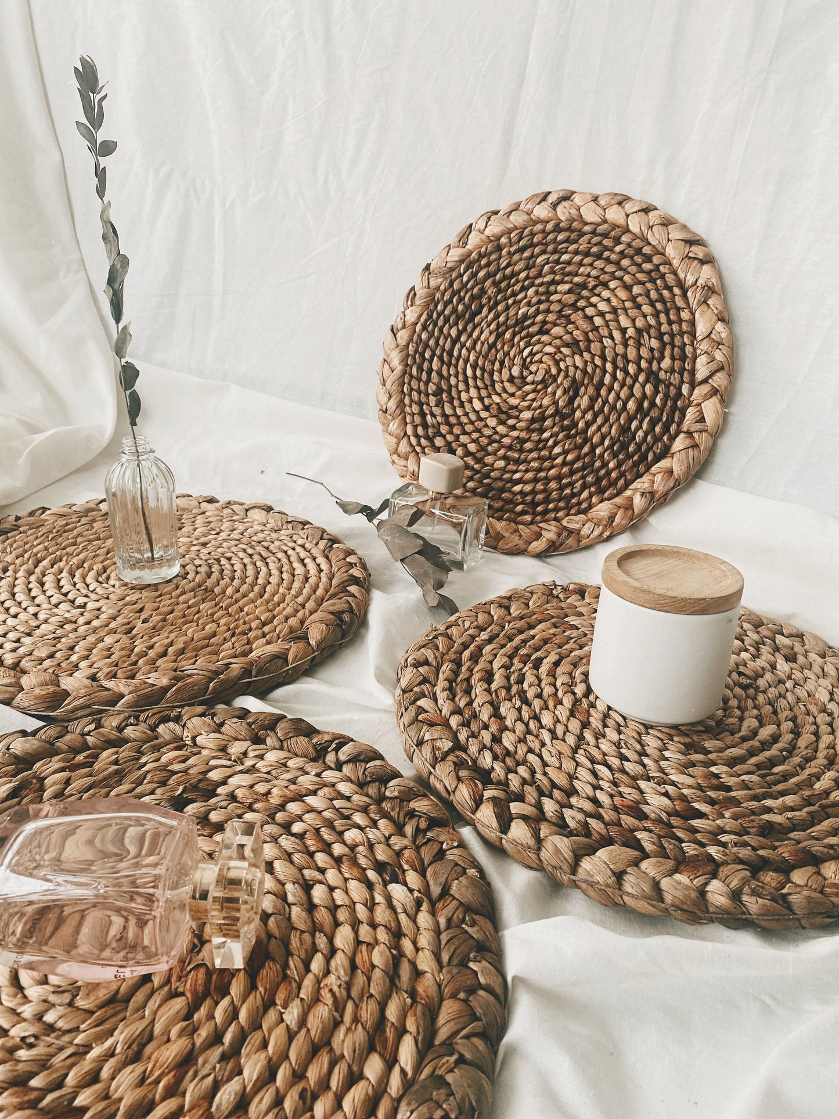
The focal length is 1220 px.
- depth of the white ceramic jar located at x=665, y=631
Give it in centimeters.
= 68
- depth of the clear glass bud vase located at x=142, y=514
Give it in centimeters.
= 89
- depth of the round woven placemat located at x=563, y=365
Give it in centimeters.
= 97
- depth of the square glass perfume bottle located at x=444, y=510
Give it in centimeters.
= 95
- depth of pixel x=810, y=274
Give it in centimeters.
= 88
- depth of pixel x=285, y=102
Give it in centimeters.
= 110
